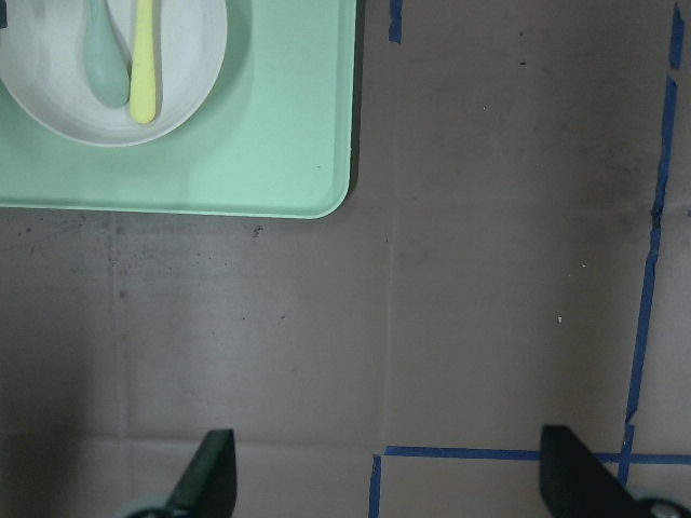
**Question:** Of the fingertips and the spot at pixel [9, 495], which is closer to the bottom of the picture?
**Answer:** the spot at pixel [9, 495]

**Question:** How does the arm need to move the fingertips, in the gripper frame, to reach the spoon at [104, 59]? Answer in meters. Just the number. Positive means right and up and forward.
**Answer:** (-0.217, 0.197, 0.275)

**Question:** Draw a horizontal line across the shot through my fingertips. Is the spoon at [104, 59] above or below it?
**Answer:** above

